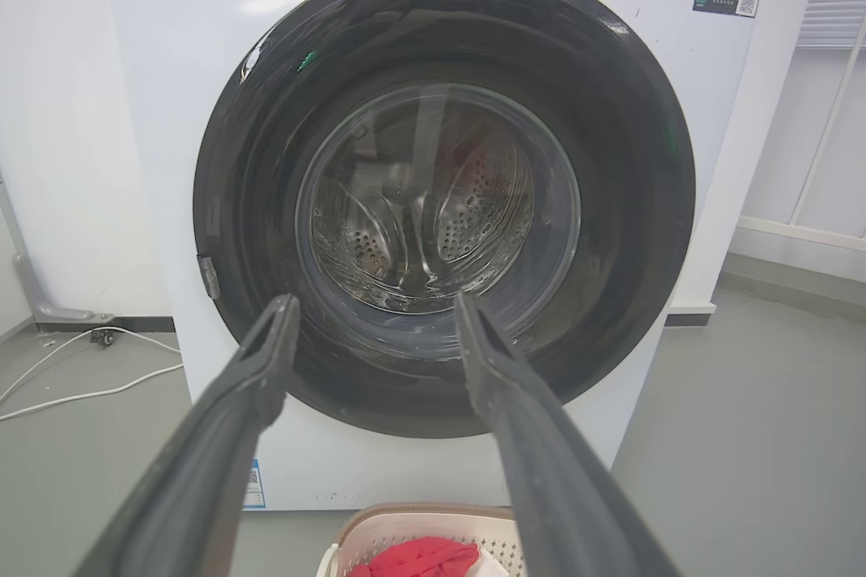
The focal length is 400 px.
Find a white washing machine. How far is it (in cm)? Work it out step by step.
Pixel: (437, 153)
Edge pixels: (161, 255), (683, 255)
Size in the image = 683 − 161 = 522 px
Physical size ≈ 54.7 cm
Depth = focal length × physical size ÷ size in the image = 400 × 54.7 ÷ 522 = 41.9 cm
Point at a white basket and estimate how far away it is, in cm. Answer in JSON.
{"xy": [385, 525], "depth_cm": 50.0}
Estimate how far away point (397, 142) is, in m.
0.427
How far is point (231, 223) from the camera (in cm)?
40.2
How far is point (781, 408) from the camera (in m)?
0.866
